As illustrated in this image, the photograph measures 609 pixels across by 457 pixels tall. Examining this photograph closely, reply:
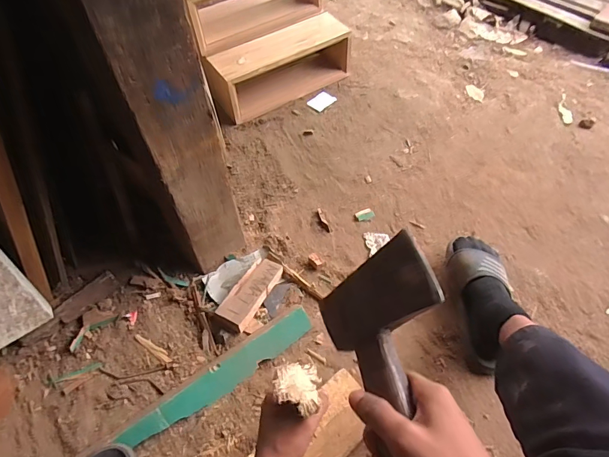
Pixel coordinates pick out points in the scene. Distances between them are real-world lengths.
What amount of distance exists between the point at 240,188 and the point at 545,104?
36.45 inches

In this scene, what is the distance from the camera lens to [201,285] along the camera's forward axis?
81.7cm

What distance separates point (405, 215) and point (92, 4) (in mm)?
731

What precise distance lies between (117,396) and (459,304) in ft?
2.088

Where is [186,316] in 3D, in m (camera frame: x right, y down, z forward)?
(-0.234, 0.174, 0.792)

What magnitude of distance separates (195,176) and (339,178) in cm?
45.7

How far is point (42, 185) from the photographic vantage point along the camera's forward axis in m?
0.677

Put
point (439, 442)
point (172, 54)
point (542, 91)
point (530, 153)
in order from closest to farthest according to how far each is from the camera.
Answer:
point (439, 442)
point (172, 54)
point (530, 153)
point (542, 91)

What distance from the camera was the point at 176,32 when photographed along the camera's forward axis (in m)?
0.484

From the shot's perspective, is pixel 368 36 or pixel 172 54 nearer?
pixel 172 54

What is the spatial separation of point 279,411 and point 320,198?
59.3 cm

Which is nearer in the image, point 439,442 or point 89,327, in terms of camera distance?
point 439,442

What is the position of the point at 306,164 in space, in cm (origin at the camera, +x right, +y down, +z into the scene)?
(0.6, -17.1, 106.2)

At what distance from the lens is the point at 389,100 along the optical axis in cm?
118.4

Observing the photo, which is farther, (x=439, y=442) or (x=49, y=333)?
(x=49, y=333)

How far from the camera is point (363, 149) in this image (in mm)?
1077

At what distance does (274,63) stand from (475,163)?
590 millimetres

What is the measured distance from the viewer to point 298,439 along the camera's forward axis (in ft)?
1.454

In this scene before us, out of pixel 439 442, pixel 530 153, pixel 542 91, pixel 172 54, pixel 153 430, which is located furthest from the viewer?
pixel 542 91

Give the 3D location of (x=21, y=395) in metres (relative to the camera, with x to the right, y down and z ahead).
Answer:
(-0.496, 0.292, 0.702)

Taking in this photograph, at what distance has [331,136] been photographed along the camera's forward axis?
3.650 feet

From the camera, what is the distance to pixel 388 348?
0.324 metres

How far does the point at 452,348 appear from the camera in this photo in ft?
2.410
